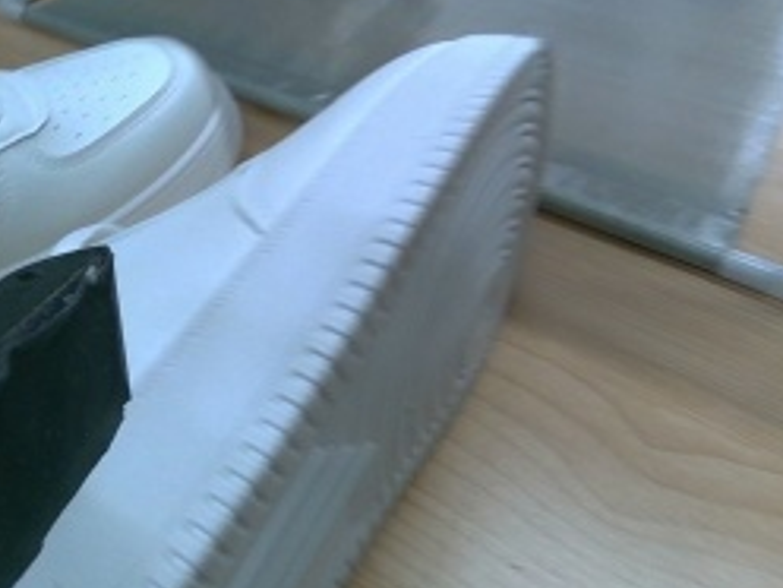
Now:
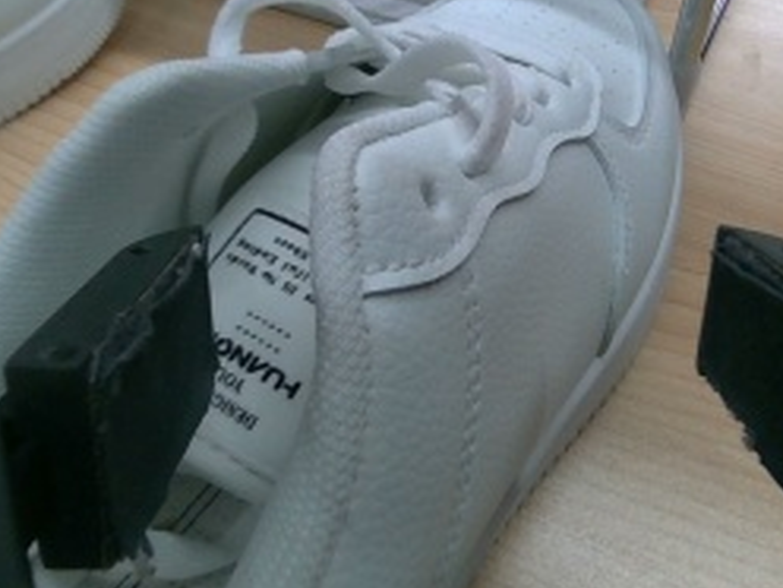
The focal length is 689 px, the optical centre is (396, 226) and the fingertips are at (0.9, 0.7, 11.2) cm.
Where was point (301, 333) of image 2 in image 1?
out of view
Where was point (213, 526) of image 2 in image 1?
out of view
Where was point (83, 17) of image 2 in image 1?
[205, 169]
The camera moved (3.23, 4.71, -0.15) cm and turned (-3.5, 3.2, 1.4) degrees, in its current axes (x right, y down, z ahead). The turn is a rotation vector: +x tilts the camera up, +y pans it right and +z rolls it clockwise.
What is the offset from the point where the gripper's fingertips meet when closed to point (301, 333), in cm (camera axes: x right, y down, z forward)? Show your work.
Same point in image 1: out of view, so can't triangulate
Depth by eye ~ 11.9 cm
Right of the camera = (x - centre x) * depth / focal length = (301 - 396) * 11.9 / 689 = -1.6 cm
Down from the camera = (y - centre y) * depth / focal length = (333 - 226) * 11.9 / 689 = 1.8 cm
Offset = (right, down, depth) - fingertips = (-1.6, 1.8, 11.9) - (0.9, 0.7, 11.2) = (-2.5, 1.1, 0.7) cm
Between the fingers? maybe
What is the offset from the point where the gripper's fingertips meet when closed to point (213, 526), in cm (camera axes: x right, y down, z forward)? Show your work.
Same point in image 1: out of view, so can't triangulate
Depth by eye ~ 12.2 cm
Right of the camera = (x - centre x) * depth / focal length = (213 - 396) * 12.2 / 689 = -3.2 cm
Down from the camera = (y - centre y) * depth / focal length = (526 - 226) * 12.2 / 689 = 5.3 cm
Offset = (right, down, depth) - fingertips = (-3.2, 5.3, 12.2) - (0.9, 0.7, 11.2) = (-4.1, 4.6, 1.0) cm
Between the fingers? no
